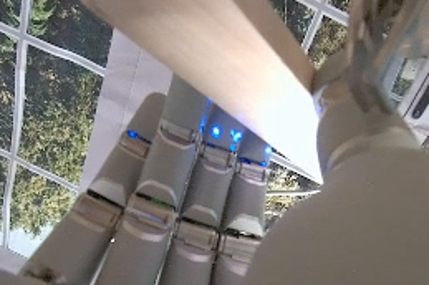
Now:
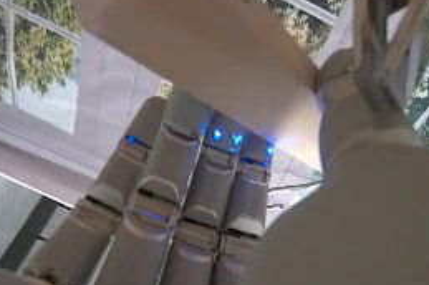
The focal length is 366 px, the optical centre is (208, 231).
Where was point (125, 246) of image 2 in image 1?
moved
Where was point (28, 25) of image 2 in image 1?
[29, 175]
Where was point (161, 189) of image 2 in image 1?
moved
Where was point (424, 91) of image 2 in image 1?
hidden
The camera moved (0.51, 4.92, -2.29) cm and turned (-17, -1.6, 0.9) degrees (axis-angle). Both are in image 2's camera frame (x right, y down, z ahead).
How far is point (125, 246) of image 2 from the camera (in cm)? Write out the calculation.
Same point in image 1: it moved, so can't triangulate
Depth ≈ 10.4 cm
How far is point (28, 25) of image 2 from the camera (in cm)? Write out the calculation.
Same point in image 1: (29, 175)
Lens distortion: small, but non-square pixels can throw off triangulation
Depth ≈ 60.9 cm
